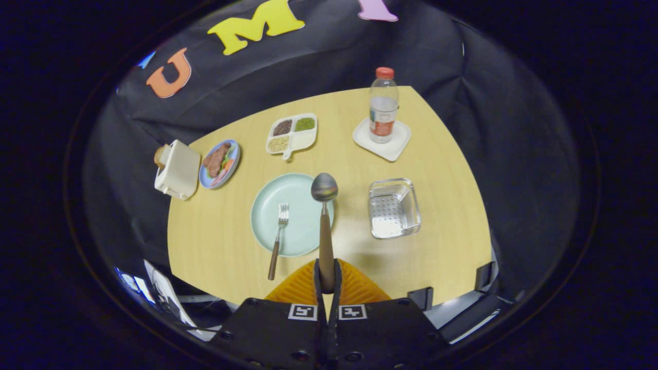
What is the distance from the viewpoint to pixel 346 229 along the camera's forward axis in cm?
32.7

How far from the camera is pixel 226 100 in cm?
52.7

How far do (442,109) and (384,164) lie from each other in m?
0.745

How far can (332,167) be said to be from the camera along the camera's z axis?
0.395 metres

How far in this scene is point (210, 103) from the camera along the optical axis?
50.1cm

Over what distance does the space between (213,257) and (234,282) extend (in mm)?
109

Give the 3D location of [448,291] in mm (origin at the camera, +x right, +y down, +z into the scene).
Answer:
(246, 254, 216)

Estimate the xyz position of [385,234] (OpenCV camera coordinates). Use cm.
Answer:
(10.3, 10.4, 30.4)

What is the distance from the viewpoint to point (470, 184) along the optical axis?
0.309m

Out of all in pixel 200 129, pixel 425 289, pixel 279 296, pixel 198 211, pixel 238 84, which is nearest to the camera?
pixel 279 296

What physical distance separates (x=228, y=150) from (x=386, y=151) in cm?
49.6

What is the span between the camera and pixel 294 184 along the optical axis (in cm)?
38.1

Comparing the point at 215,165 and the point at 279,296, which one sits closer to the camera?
the point at 279,296

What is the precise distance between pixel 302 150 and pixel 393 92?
0.288 metres

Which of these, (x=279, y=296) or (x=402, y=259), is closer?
(x=279, y=296)

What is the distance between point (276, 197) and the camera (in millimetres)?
376

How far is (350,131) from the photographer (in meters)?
0.436

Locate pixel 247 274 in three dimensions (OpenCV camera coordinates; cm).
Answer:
(-21.4, 24.2, 31.3)

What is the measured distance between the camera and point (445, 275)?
0.237m

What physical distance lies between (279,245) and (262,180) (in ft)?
0.657

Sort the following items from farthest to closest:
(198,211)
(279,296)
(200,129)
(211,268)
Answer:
1. (200,129)
2. (198,211)
3. (211,268)
4. (279,296)

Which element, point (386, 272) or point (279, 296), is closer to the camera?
point (279, 296)

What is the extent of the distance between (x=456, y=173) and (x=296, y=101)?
0.619m
